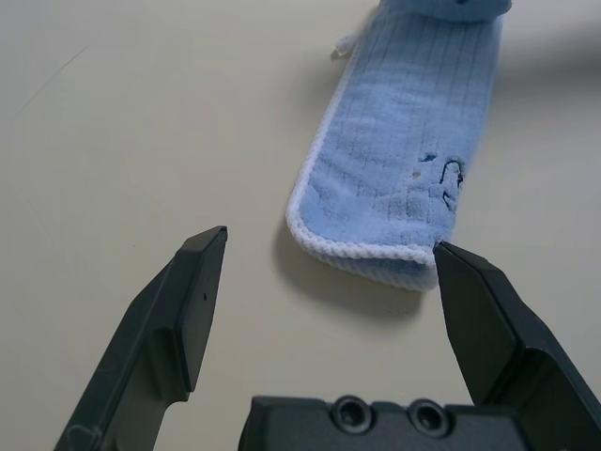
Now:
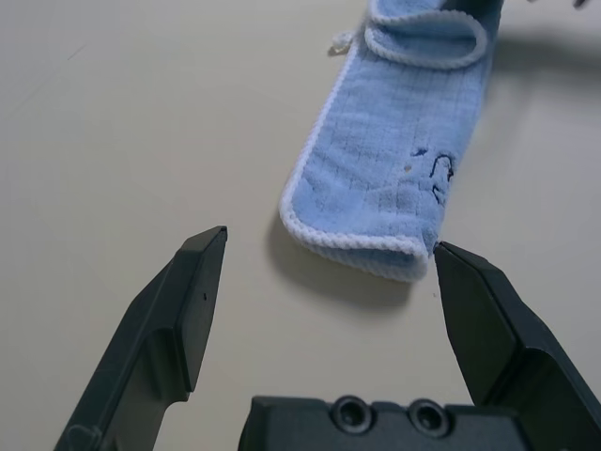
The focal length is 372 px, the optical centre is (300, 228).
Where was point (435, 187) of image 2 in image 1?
[445, 193]
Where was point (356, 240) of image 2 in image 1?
[367, 249]
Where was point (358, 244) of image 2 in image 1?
[369, 254]
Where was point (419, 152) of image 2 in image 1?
[427, 158]
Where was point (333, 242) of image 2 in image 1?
[343, 252]
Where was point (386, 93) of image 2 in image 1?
[391, 97]
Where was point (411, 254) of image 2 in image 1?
[424, 263]
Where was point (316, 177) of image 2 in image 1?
[323, 183]
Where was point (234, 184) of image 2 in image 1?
[238, 191]
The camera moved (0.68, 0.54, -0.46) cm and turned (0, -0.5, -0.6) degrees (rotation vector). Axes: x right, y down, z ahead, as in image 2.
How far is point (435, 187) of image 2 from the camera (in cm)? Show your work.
Match in image 1: (445, 193)
Lens distortion: small
Without the rotation = (445, 193) rotated by (0, 0.5, 0.6) degrees = (449, 194)
Shift in x = 449 - 435 = 14 px
Pixels from centre = 449 - 300 = 149 px
Depth = (focal length * move right - pixels from centre * move ahead) / shift = (372 * 0.68 - 149 * (-0.46)) / 14 = (252.96 - (-68.54)) / 14 = 321.5 / 14 = 23.0 cm
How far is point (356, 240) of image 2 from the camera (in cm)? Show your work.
Match in image 1: (367, 249)
Lens distortion: small
Without the rotation = (367, 249) rotated by (0, 0.5, 0.6) degrees = (370, 250)
Shift in x = 370 - 356 = 14 px
Pixels from centre = 370 - 300 = 70 px
Depth = (focal length * move right - pixels from centre * move ahead) / shift = (372 * 0.68 - 70 * (-0.46)) / 14 = (252.96 - (-32.2)) / 14 = 285.16 / 14 = 20.4 cm
